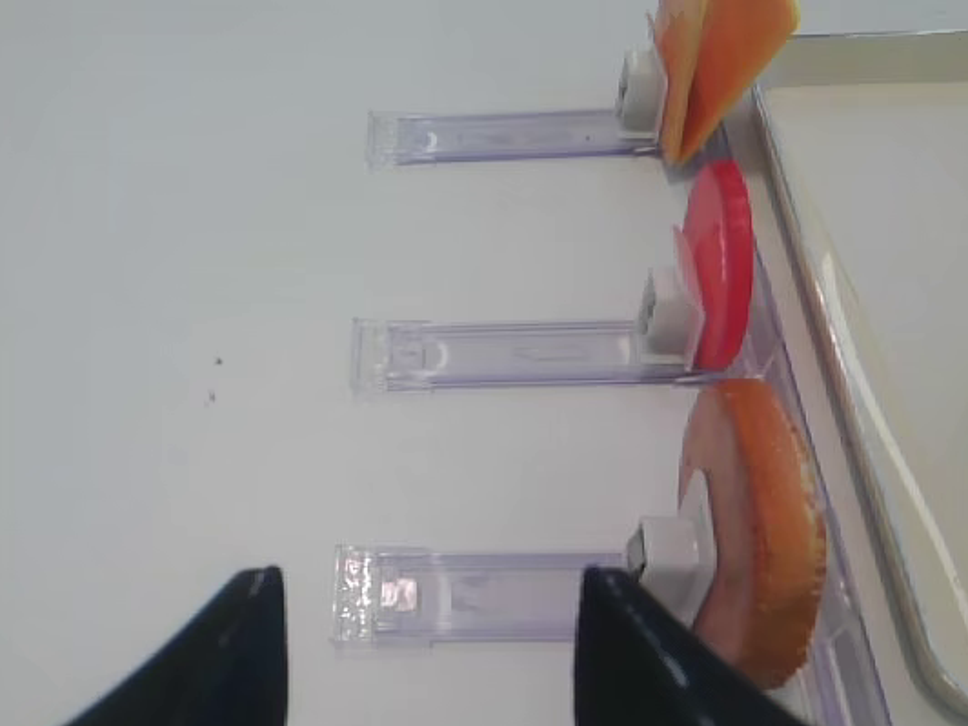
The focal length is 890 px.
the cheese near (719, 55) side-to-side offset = 14 cm right
